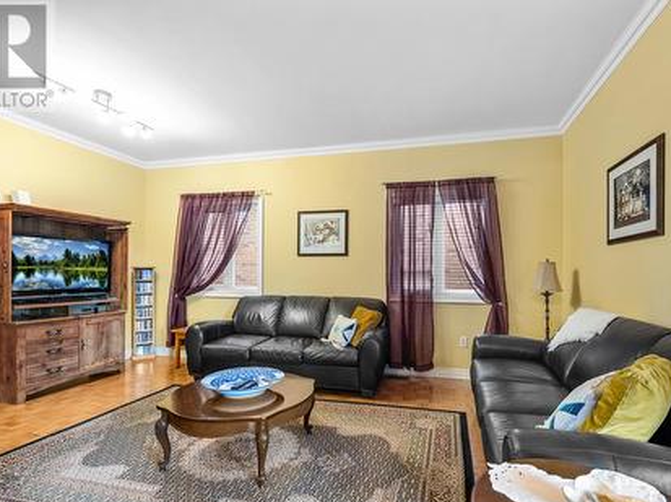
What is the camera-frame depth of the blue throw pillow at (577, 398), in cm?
153.4
